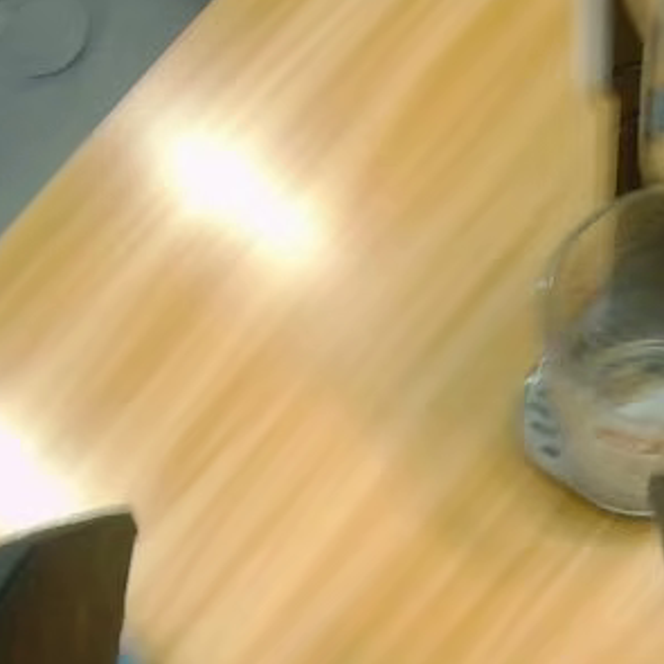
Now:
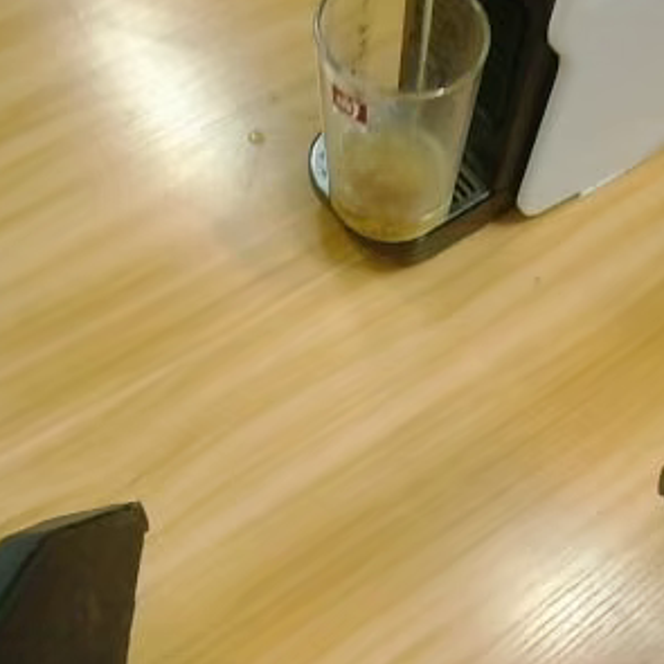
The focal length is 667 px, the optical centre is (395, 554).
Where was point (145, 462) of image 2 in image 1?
out of view
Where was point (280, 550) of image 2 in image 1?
out of view
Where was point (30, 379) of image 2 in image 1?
out of view
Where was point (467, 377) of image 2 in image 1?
out of view
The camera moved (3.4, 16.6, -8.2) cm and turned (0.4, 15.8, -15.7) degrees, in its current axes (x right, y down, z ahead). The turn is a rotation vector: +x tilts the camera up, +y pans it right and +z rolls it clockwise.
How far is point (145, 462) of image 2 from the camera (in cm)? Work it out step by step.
Same point in image 1: out of view, so can't triangulate
Depth: about 32.8 cm
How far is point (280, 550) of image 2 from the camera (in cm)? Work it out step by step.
Same point in image 1: out of view, so can't triangulate
Depth: about 32.3 cm
